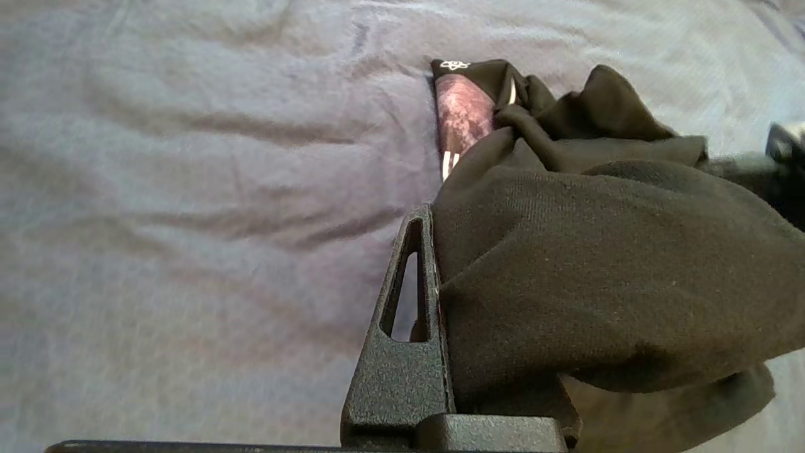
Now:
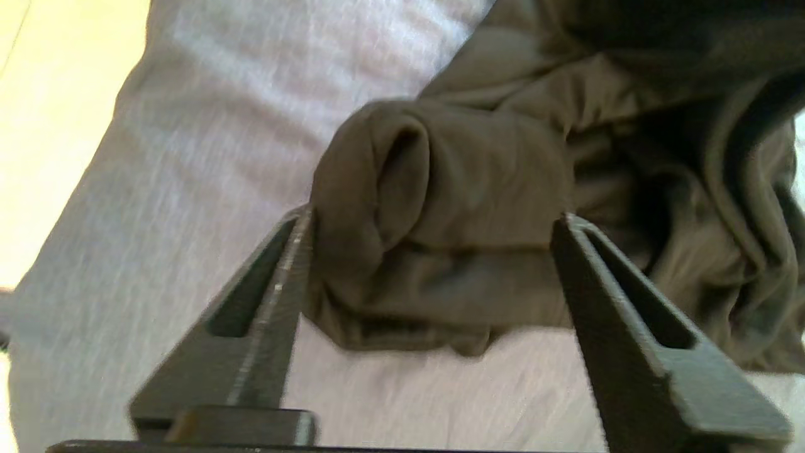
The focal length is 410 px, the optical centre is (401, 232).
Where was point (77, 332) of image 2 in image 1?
out of view
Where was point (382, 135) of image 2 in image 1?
moved
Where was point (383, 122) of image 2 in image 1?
moved
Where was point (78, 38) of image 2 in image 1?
out of view
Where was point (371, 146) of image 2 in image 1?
moved
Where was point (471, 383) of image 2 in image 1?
out of view
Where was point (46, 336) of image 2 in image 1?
out of view
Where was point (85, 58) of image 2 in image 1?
out of view
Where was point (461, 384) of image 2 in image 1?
out of view
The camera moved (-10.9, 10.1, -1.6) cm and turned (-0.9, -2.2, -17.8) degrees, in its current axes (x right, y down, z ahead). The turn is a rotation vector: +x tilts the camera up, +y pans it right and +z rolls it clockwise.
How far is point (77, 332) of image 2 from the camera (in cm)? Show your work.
Same point in image 1: out of view, so can't triangulate
Depth by eye ≈ 15.9 cm
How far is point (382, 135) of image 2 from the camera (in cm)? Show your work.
Same point in image 1: it moved, so can't triangulate
Depth by eye ≈ 11.5 cm
